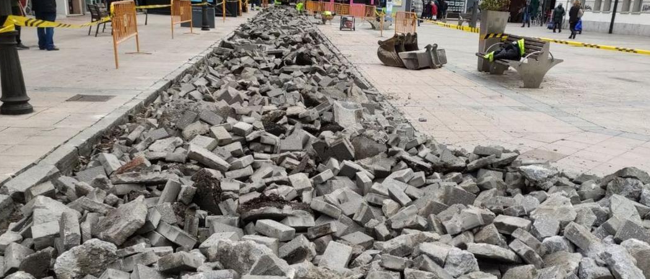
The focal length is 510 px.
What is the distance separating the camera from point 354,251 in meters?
3.36

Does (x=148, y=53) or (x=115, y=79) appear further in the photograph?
(x=148, y=53)

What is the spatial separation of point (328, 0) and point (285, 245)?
5486 centimetres

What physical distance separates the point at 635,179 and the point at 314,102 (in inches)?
168

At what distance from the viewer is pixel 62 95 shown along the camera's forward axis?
6.94 metres

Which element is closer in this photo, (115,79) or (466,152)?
(466,152)

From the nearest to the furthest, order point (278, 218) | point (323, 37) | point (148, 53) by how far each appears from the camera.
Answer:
1. point (278, 218)
2. point (148, 53)
3. point (323, 37)

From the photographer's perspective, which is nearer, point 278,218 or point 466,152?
point 278,218

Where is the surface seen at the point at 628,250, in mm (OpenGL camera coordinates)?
(1904, -698, -3115)

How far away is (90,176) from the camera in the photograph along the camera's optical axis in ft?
14.3

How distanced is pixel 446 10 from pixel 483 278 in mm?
42285

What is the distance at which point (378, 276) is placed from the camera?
290 cm

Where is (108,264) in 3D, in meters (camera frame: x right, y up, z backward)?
(-1.27, -0.73, -3.07)

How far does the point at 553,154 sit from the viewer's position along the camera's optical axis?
548 centimetres

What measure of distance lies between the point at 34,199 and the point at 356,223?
7.70ft

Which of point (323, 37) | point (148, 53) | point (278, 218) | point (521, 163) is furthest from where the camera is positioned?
point (323, 37)

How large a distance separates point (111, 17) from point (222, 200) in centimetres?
754

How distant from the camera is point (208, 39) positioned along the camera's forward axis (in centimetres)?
1539

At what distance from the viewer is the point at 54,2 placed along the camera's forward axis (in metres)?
12.0

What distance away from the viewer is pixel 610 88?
1002cm

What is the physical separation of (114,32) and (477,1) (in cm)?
2401

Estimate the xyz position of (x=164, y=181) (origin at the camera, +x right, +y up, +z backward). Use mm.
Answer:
(-1296, -338, -4184)

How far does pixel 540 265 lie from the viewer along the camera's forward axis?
3138 millimetres
